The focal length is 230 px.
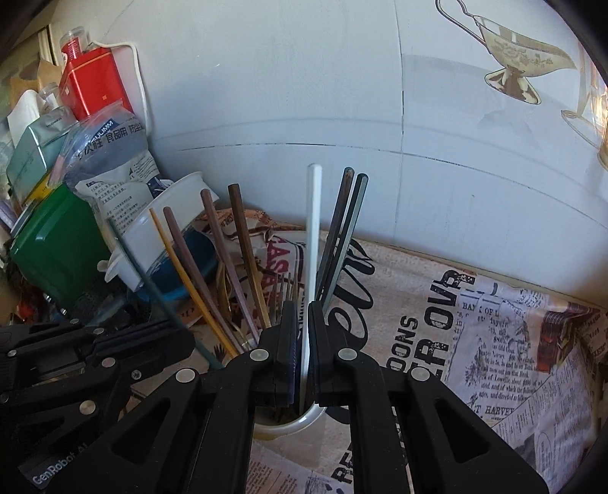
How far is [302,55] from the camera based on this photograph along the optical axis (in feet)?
0.507

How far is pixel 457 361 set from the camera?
204 millimetres

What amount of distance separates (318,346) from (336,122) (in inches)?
7.78

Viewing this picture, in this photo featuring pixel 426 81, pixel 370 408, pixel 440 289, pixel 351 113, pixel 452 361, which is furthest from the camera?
pixel 440 289

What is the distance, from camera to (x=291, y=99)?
7.77 inches

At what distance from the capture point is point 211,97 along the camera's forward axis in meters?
0.226

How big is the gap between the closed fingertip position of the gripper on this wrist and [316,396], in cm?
6.4

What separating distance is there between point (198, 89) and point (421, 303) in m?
0.393

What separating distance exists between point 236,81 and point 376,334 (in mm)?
329

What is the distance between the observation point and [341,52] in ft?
0.461

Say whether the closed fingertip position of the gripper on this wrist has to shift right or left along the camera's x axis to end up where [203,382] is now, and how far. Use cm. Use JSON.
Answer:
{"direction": "left", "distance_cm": 3.3}

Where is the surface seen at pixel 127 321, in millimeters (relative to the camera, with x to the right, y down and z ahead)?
(-239, 99, 256)

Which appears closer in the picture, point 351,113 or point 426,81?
point 426,81

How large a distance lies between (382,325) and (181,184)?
0.288 meters

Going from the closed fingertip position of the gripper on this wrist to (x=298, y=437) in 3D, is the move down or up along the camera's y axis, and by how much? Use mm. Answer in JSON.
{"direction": "down", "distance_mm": 160}

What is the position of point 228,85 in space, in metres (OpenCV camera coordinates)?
(-0.078, -0.185, 0.207)

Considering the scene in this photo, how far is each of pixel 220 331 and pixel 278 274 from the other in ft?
0.585

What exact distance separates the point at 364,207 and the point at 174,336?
0.231 m

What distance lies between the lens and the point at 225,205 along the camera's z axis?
1.222 feet

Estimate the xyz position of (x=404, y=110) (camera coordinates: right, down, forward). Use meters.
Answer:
(0.091, -0.119, 0.157)

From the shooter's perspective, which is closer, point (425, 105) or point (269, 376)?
point (269, 376)

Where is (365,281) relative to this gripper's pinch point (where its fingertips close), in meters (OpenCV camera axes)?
(0.090, 0.004, 0.177)

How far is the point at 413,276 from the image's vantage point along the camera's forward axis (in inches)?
10.85

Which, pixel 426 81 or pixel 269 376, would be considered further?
pixel 426 81

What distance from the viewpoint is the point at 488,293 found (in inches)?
7.96

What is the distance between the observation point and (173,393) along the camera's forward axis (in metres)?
0.055

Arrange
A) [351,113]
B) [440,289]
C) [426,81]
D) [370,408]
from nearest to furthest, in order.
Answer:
1. [370,408]
2. [426,81]
3. [351,113]
4. [440,289]
